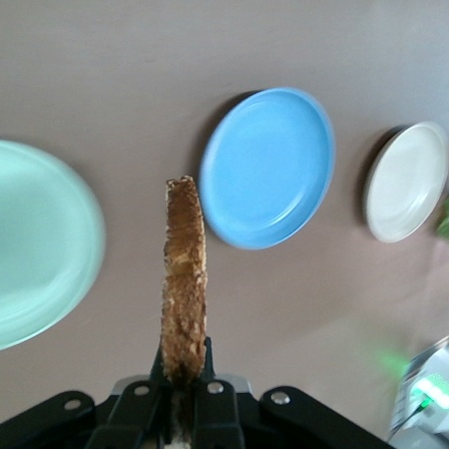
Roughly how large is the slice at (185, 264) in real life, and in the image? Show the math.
Real size ≈ 7.5 cm
Opposite edges: (181, 383), (189, 176)
Size in pixels = √((189 − 181)² + (383 − 176)²) = 207 px
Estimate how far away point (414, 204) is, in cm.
69.0
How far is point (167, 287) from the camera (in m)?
0.128
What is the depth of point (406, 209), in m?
0.685
